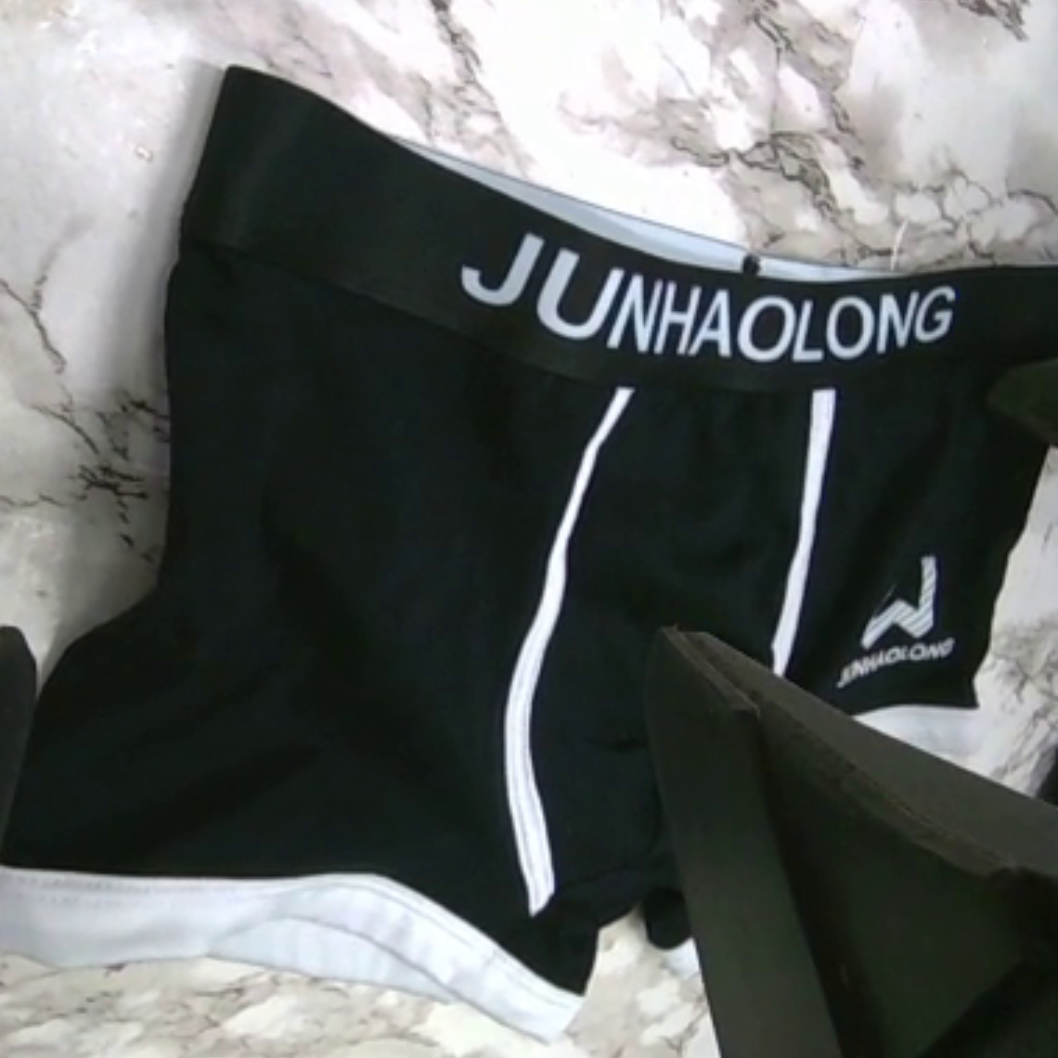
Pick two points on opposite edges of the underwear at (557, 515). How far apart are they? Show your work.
Actual size ≈ 21.6 cm
Edges: (444, 998), (628, 217)
Size in the image = √((628 - 444)² + (998 - 217)²) = 802 px
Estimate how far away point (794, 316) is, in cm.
28.9
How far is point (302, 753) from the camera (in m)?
0.247
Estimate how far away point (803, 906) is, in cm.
9.5
